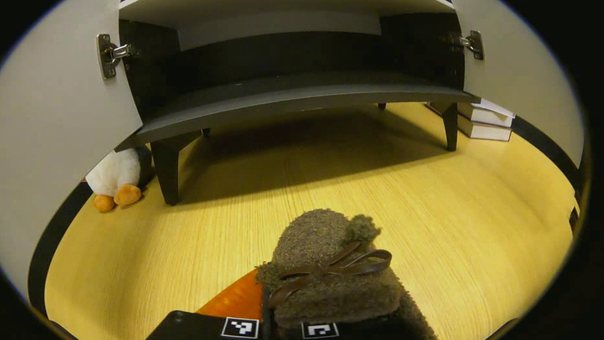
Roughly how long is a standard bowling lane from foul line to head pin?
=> About 18 metres (60 feet)
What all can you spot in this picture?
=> A dark cabinet with open white doors, a white plush toy with orange feet, some books, and a fuzzy brown item with a ribbon by the gripper.
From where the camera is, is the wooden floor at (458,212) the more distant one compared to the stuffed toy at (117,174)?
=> no
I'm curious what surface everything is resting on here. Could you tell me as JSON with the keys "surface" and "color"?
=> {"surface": "wood-grain floor", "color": "light yellowish"}
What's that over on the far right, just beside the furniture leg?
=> A small stack of books
